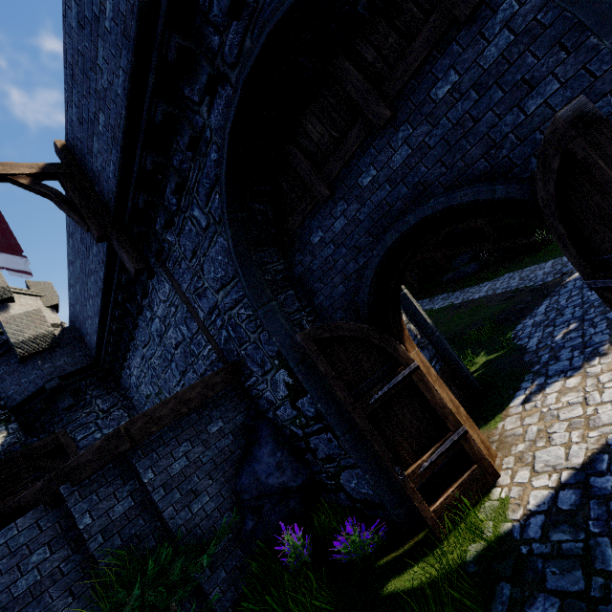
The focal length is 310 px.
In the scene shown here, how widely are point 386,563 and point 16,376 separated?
15.5 m

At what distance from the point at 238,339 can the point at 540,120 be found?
18.8ft

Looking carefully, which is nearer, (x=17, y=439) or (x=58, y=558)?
(x=58, y=558)

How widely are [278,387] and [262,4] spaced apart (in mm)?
5801

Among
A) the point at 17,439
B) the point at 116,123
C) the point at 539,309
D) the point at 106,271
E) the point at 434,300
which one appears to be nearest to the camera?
the point at 116,123

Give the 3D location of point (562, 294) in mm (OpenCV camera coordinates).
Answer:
(8509, -396, 10141)

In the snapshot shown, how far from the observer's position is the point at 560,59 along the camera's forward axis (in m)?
2.96

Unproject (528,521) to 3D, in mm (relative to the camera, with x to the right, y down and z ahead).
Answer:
(2706, 2625, 3725)

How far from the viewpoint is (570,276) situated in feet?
37.0

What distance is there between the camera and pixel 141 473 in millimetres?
5309

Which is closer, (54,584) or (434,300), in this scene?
(54,584)

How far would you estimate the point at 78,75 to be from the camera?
6098 mm

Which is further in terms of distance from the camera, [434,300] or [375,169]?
[434,300]

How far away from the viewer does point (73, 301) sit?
12586mm

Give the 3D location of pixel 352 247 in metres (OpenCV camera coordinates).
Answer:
(0.77, -0.98, 5.11)

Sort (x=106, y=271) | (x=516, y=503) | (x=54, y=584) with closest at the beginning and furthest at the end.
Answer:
(x=516, y=503)
(x=54, y=584)
(x=106, y=271)

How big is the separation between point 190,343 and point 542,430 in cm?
754

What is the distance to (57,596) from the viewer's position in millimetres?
4594

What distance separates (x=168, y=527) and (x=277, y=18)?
24.6 feet

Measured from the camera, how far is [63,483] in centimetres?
500

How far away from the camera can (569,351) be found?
21.8 feet

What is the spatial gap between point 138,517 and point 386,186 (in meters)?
6.74

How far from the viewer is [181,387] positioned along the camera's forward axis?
9.43 meters
